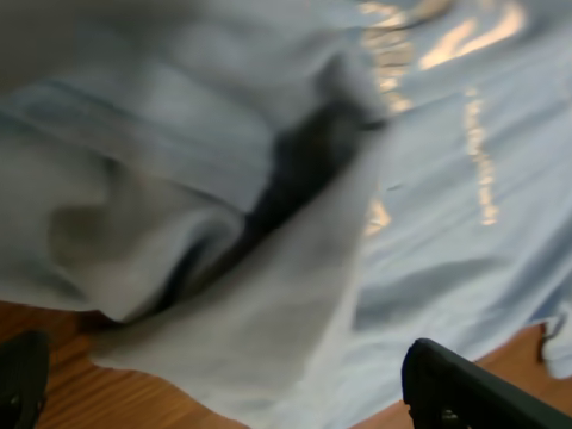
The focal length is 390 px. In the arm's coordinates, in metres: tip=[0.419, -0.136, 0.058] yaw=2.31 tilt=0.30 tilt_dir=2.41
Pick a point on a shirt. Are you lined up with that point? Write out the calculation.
Shirt: at (240, 262)
Where the gripper would land: (180, 240)
Offset right in the image ≈ 0.024 m
Offset up in the image ≈ -0.015 m
Image right, in the arm's axes = (cos(yaw), sin(yaw)) = (cos(2.31), sin(2.31)) = (-0.674, 0.739)
Image up, in the arm's axes = (-sin(yaw), cos(yaw)) = (-0.739, -0.674)
Move = offset right × image right + offset up × image up = 0.024 × (-0.674, 0.739) + (-0.015) × (-0.739, -0.674) = (-0.005, 0.028) m
Target = tip + move = (0.419, -0.136) + (-0.005, 0.028) = (0.414, -0.108) m
Length of the move = √((-0.005)² + 0.028²) = 0.028 m
Lined up (within 0.02 m)? 0.028 ≥ 0.02, so no
